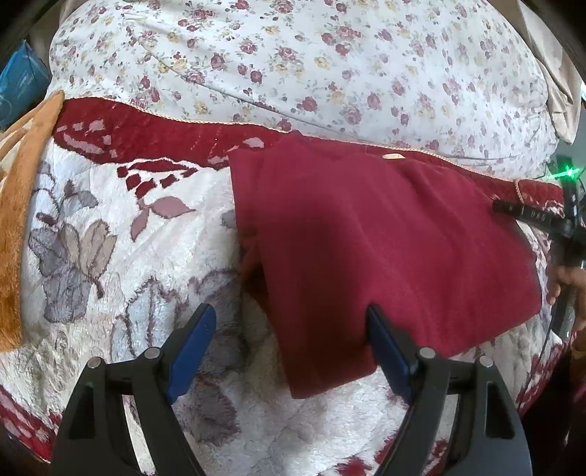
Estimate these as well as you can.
### Checking: how far is pixel (427, 140) from pixel (124, 250) in mm? No need to be exact. Use a full sentence.
A straight line from pixel (427, 140) to pixel (124, 250) would be 502 millimeters long.

### Given pixel (427, 140) and pixel (266, 203), return the one closer to the camera. Use a full sentence.
When pixel (427, 140) and pixel (266, 203) are compared by distance to the camera, the closer is pixel (266, 203).

### What's the depth to pixel (401, 96) in mm? No need to be exact. Tell me briefly.
Pixel (401, 96) has a depth from the camera of 295 millimeters.

### Pixel (275, 127) vs pixel (312, 349): is the first one nearer the camera? Write 1 for yes and 0 for no.
0

### Estimate, in the real 3D scene, the distance from pixel (312, 349) to pixel (401, 96). [mm] No need to be exact. Use a full sentence.
The real-world distance between pixel (312, 349) and pixel (401, 96) is approximately 408 millimeters.

### Which one's further back, pixel (124, 250) or pixel (342, 367)? Use a full sentence.
Comparing pixel (342, 367) and pixel (124, 250), the more distant object is pixel (124, 250).

